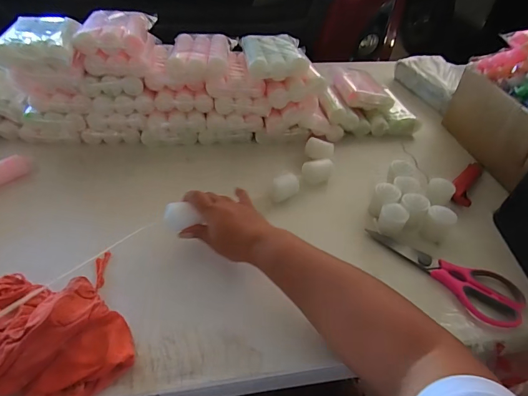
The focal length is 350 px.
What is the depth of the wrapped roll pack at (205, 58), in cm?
61.4
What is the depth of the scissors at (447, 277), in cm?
47.0
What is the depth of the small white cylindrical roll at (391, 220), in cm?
50.3
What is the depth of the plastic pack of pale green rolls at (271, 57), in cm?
63.6
